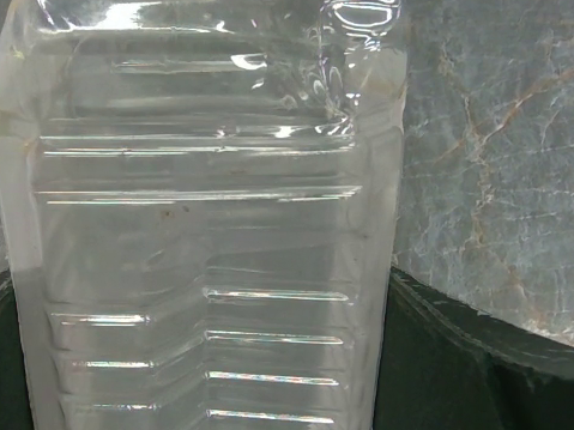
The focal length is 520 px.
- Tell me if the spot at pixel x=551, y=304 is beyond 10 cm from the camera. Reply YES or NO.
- YES
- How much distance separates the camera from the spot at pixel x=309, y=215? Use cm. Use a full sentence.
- The spot at pixel x=309, y=215 sits 9.1 cm from the camera.
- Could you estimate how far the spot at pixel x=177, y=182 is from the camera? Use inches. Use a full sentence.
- Relative to the camera, the spot at pixel x=177, y=182 sits at a depth of 3.4 in.
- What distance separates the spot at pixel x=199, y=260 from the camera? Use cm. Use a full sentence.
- The spot at pixel x=199, y=260 is at a depth of 9.2 cm.
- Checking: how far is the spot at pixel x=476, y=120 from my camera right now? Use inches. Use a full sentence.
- Measured from the camera, the spot at pixel x=476, y=120 is 12.7 in away.
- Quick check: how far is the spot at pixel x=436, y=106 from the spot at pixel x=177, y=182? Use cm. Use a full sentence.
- Measured point to point, the spot at pixel x=436, y=106 and the spot at pixel x=177, y=182 are 28.0 cm apart.
